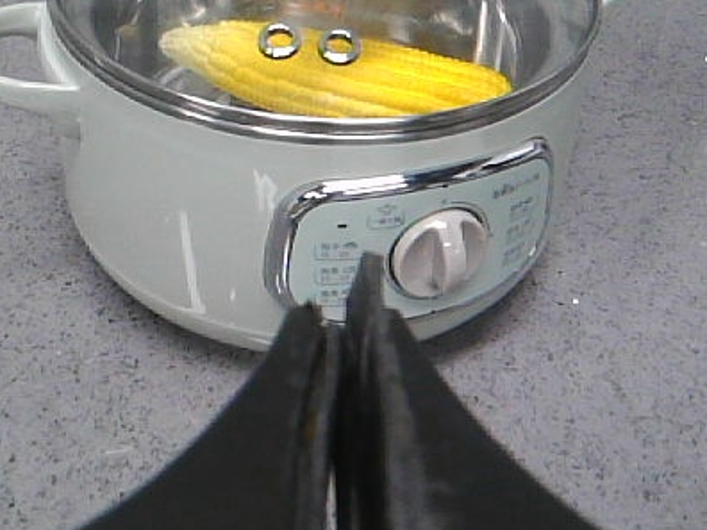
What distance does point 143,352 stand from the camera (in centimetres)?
39.6

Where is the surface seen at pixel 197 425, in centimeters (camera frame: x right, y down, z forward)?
(-6.5, 6.6, 37.2)

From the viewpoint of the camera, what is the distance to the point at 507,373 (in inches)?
15.81

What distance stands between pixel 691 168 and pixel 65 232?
0.36 m

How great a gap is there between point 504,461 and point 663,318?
1.227ft

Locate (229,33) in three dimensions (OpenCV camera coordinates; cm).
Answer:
(-6.2, -11.5, 42.5)

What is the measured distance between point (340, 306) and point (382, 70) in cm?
12.6

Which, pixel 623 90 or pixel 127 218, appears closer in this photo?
pixel 127 218

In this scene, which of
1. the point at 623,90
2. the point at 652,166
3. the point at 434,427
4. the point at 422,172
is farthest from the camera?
the point at 623,90

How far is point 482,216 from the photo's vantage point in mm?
332

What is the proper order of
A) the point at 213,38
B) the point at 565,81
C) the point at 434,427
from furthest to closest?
the point at 213,38 → the point at 565,81 → the point at 434,427

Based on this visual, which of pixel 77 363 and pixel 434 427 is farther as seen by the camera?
pixel 77 363

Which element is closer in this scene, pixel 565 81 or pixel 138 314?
pixel 565 81

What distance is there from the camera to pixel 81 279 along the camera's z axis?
0.42 m

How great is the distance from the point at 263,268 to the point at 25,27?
0.501 ft

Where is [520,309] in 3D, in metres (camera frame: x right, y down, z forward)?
(0.081, 0.021, 0.429)

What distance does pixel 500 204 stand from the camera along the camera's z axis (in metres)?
0.33

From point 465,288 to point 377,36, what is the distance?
14.6cm

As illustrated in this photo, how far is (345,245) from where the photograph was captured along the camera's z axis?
1.047 ft

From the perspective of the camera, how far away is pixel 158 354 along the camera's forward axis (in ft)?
1.30

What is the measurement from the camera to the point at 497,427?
1.249 ft

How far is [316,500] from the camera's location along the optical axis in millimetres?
89

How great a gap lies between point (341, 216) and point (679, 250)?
0.24 metres
